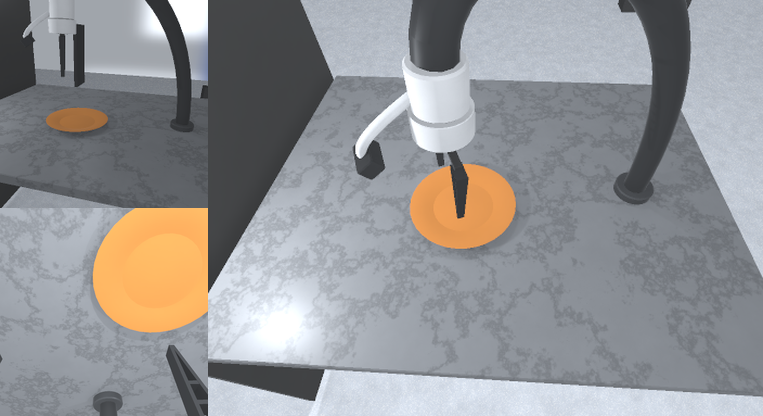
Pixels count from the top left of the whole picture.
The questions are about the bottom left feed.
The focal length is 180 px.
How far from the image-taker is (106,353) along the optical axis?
1.466ft

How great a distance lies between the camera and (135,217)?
26.3 cm

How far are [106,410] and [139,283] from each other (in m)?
0.373

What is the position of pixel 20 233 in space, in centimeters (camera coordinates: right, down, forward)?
(-12.8, -12.1, 28.5)

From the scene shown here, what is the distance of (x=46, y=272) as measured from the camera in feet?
1.059

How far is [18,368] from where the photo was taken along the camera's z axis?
466mm

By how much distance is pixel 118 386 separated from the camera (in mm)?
526

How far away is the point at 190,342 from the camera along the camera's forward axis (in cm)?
43.5

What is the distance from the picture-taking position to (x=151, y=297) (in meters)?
0.355

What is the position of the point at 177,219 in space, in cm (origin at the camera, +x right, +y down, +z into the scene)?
(10.9, -13.7, 27.0)

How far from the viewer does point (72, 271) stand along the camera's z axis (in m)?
0.323

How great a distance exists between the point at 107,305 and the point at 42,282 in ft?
0.407

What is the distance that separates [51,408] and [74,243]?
0.514m

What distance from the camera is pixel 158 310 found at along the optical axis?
1.217 feet

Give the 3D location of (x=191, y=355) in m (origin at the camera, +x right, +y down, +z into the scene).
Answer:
(0.221, 0.110, 0.463)

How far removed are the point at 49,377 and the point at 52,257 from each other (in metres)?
0.329
